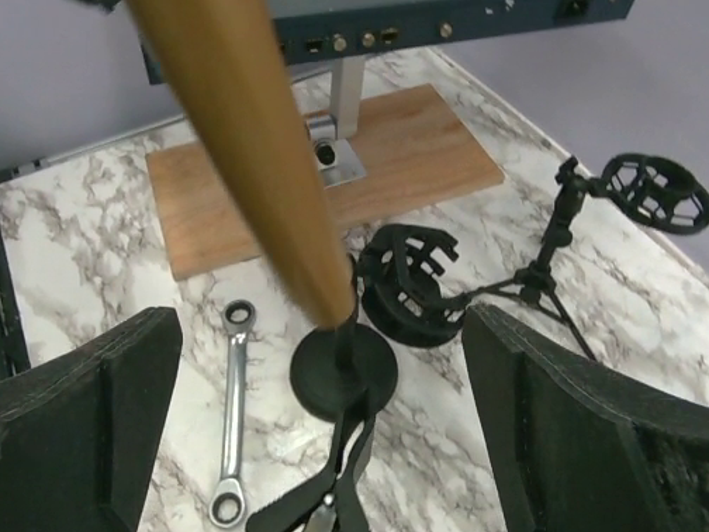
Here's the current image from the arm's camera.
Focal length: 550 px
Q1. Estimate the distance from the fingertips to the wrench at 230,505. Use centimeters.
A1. ~41.4 centimetres

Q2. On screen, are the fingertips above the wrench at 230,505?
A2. yes

